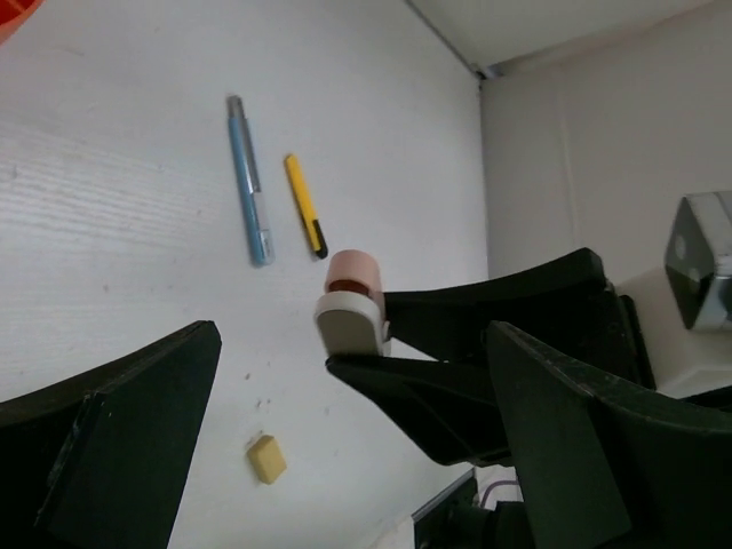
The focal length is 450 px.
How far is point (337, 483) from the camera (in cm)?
44.9
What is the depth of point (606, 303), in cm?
19.3
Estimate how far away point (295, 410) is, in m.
0.407
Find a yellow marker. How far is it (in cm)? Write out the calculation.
Location: (299, 183)
Edges: (289, 156), (323, 258)
Apparent size = √((323 - 289)² + (258 - 156)²) = 108 px
Real size ≈ 10.1 cm
Distance = focal length × real size / apparent size = 450 × 10.1 / 108 = 42.1 cm
